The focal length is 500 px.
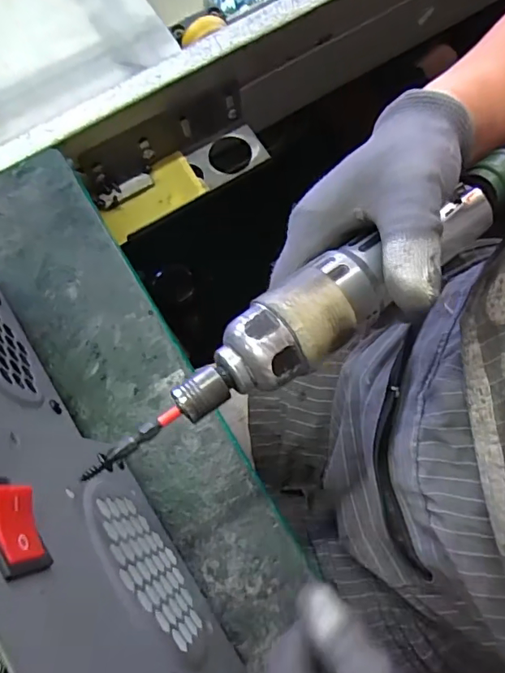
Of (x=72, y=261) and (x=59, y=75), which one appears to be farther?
(x=59, y=75)

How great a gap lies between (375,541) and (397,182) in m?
0.271

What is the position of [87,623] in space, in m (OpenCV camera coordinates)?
(-0.052, 0.091, 0.157)

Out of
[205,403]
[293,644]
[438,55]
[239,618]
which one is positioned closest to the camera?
[205,403]

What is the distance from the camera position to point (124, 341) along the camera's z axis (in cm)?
35.0

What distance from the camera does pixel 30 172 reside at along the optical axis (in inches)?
15.36

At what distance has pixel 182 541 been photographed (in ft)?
0.997

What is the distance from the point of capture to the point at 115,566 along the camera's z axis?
0.200 meters

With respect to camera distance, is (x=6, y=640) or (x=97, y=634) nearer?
(x=6, y=640)

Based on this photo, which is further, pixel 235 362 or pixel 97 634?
pixel 235 362

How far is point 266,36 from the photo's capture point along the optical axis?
42.3cm

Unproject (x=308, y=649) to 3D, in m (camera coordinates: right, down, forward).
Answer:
(0.027, 0.152, 0.234)

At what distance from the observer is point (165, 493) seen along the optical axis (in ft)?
1.038

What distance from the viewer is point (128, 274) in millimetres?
363

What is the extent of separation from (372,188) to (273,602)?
0.237 m

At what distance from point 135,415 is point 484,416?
21.6 centimetres

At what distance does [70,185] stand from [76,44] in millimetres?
140

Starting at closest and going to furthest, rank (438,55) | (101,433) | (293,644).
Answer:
(293,644)
(101,433)
(438,55)

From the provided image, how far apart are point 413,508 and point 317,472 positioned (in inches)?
6.06

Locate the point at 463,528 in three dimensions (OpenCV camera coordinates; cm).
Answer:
(12.7, 11.6, 28.9)

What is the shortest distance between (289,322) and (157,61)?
12.21 inches

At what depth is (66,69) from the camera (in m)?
0.430

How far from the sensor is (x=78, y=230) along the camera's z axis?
37.2 centimetres
